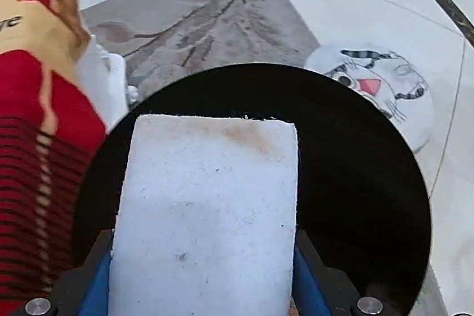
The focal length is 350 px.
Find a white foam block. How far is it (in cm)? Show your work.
Location: (201, 263)
Endpoints: (114, 241), (292, 258)
Apparent size = √((292 - 114)² + (258 - 241)²) = 179 px
True size ≈ 5.4 cm
Distance from the camera = focal length × true size / apparent size = 350 × 5.4 / 179 = 10.6 cm
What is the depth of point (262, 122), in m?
0.113
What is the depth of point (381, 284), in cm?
16.4
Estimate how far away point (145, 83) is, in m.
0.850
